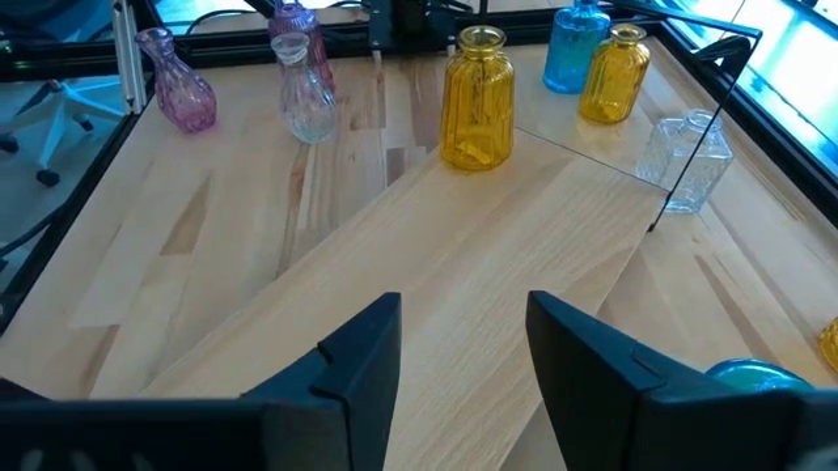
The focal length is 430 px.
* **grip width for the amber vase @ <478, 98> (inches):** 2.2
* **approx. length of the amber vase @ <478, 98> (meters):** 0.114
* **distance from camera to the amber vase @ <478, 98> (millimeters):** 336
